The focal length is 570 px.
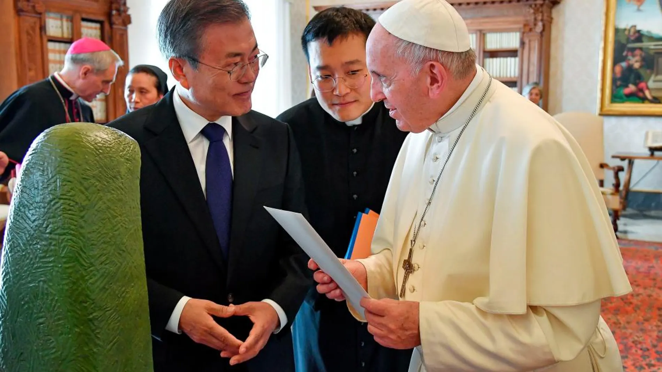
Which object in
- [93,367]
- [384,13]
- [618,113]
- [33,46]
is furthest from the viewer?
[618,113]

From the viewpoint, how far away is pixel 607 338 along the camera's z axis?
1.47 meters

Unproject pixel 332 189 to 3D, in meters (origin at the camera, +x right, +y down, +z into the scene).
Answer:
(0.01, 0.01, 2.06)

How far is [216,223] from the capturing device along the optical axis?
1573 millimetres

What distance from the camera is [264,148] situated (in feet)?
5.52

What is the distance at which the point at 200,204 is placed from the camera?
1.52m

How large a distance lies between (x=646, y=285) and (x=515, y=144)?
4.86 m

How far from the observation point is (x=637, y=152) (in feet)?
27.3

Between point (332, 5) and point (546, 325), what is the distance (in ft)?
30.9

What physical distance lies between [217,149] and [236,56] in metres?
0.27

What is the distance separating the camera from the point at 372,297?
5.17ft

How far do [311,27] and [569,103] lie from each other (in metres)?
7.84

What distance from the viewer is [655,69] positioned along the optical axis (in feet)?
27.2

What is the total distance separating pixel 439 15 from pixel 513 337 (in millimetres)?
768

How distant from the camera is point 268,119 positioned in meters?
1.77

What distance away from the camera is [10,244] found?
627 millimetres

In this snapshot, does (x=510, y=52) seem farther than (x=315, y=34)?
Yes

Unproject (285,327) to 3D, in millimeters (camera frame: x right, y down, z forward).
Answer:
(-133, 409, 1650)

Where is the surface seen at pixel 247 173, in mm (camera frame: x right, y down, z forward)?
(-235, -35, 1613)

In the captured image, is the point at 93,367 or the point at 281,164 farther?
the point at 281,164

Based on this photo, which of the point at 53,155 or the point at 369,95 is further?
the point at 369,95

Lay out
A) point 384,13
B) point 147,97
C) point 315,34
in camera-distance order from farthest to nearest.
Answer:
1. point 147,97
2. point 315,34
3. point 384,13

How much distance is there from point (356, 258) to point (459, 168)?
48 cm
